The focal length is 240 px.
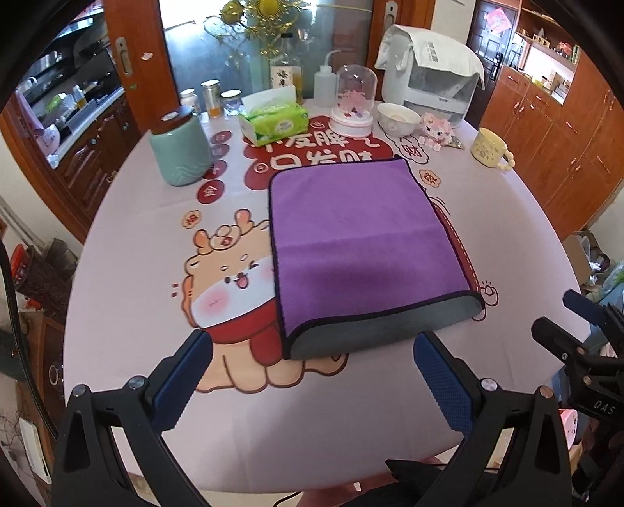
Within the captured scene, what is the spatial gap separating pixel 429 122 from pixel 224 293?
1.924 feet

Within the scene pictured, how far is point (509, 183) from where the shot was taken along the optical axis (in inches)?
18.67

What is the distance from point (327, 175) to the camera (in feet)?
1.370

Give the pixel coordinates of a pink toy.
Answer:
(434,130)

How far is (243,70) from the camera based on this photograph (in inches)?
20.74

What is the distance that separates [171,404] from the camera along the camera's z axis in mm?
66

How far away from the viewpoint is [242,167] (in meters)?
0.435

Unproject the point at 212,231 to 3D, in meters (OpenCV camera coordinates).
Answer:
(-0.156, -0.053, 0.357)

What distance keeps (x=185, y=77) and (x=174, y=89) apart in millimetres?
51

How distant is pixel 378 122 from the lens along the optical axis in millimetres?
528

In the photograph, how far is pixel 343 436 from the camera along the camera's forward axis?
0.223m

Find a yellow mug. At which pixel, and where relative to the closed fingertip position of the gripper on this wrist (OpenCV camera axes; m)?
[490,149], offset (0.475, -0.339, 0.315)

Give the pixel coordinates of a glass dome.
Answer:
[352,105]

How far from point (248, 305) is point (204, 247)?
122 mm

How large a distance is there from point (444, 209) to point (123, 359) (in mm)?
597

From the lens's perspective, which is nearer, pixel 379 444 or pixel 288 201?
pixel 379 444

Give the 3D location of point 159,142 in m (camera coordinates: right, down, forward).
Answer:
(-0.261, -0.210, 0.316)

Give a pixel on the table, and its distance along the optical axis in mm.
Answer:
(137, 273), 316 mm

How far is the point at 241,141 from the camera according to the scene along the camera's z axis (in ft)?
1.593

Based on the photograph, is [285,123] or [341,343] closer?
[341,343]

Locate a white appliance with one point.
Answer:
[432,74]

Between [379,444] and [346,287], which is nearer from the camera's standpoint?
[379,444]

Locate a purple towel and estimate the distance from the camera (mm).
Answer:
[359,233], 355 mm
